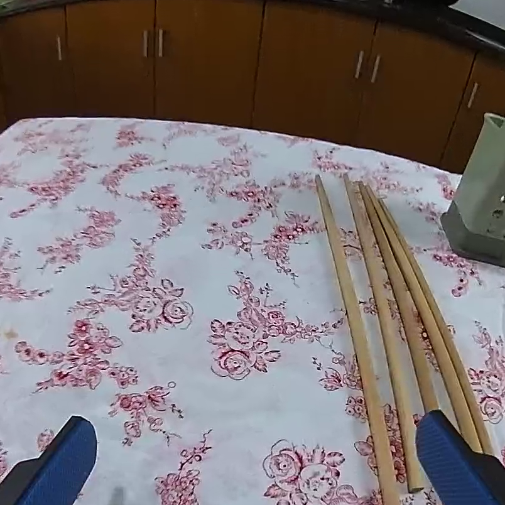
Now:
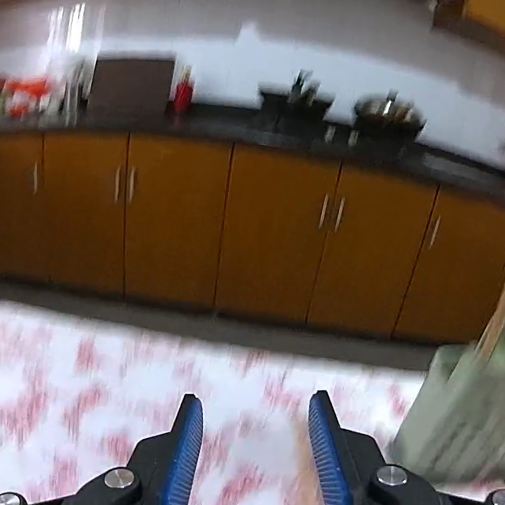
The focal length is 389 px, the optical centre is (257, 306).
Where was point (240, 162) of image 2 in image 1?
[273, 16]
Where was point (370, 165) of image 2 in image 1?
[406, 23]
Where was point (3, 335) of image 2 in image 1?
[38, 134]
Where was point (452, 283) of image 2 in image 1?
hidden
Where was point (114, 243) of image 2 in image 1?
[143, 101]
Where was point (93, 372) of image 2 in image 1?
[134, 147]
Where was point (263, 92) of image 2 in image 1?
out of view
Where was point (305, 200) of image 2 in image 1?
[340, 53]
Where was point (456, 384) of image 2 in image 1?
out of view
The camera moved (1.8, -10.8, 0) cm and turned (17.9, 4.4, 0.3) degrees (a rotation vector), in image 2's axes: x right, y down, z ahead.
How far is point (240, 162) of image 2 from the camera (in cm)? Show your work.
Match in image 1: (273, 16)
Lens distortion: too large to triangulate
Depth: about 129.3 cm
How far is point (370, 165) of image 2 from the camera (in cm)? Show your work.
Match in image 1: (406, 23)
Lens distortion: too large to triangulate
Depth: about 127.0 cm
